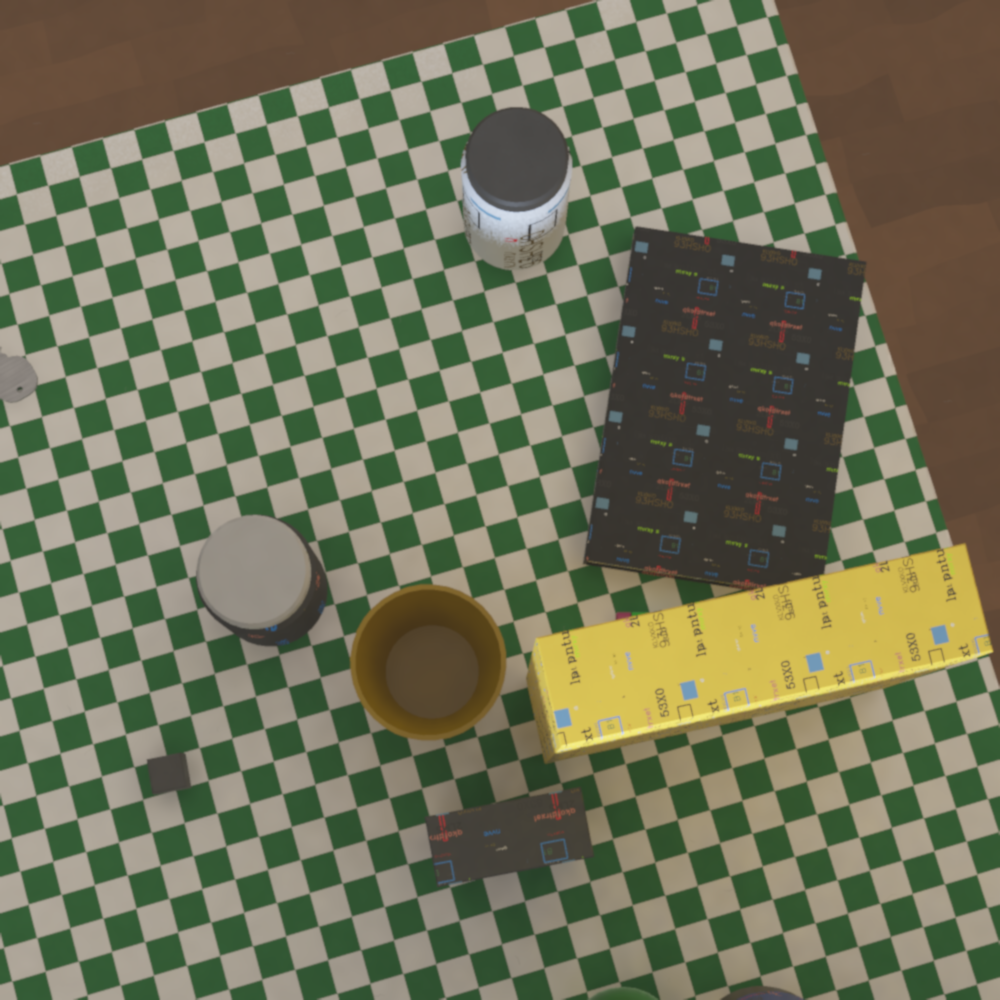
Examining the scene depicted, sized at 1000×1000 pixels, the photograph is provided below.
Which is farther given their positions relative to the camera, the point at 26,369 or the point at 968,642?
the point at 26,369

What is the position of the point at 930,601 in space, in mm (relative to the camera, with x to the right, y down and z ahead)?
(204, 48, 991)

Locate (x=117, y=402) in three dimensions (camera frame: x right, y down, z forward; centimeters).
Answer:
(-23.8, -6.1, 129.8)

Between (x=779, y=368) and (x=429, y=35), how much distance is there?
1.019m

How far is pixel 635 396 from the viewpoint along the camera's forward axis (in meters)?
1.279

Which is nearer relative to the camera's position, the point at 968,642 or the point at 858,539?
the point at 968,642

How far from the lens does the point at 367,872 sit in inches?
49.43

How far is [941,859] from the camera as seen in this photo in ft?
4.128

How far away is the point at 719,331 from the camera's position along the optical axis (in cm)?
128.5

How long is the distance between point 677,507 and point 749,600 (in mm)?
281

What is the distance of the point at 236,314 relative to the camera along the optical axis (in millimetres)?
1307

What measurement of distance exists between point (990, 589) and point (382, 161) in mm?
1008

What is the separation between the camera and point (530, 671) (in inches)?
45.91

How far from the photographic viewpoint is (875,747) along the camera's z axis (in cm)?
126.8

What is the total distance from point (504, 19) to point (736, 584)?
107.3cm

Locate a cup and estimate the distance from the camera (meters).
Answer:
(428,662), 1.271 meters

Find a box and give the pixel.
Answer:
[509,837]

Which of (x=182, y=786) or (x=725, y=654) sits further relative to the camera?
(x=182, y=786)

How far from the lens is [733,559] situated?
4.147 ft
